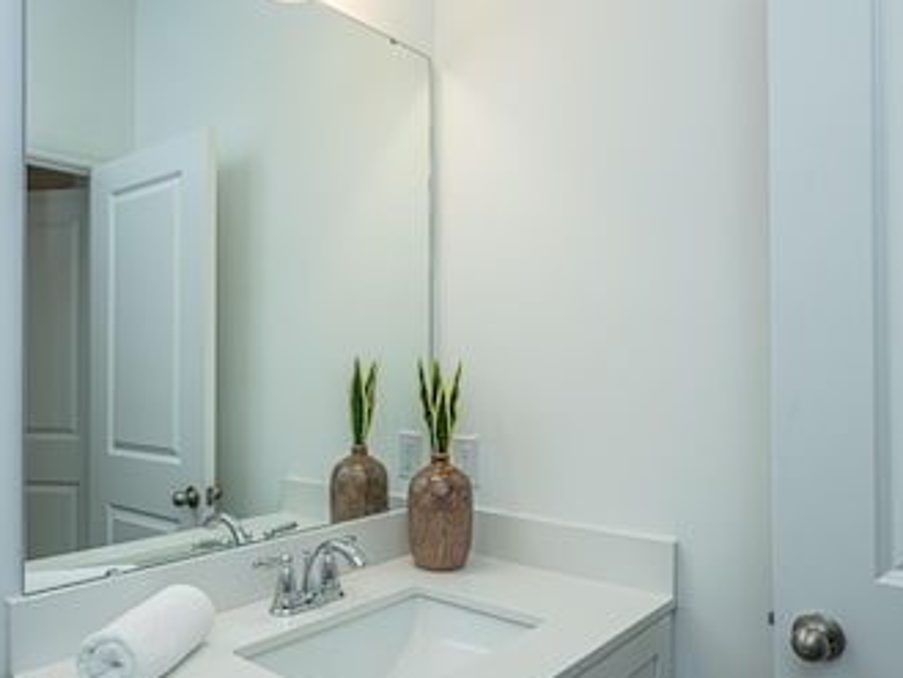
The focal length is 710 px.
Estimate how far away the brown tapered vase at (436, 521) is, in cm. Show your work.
Opposite edges: (440, 455), (440, 572)
True size ≈ 23.5 cm
Size in the image = 572 − 455 = 117 px
Depth = focal length × true size / size in the image = 710 × 23.5 / 117 = 142.6 cm
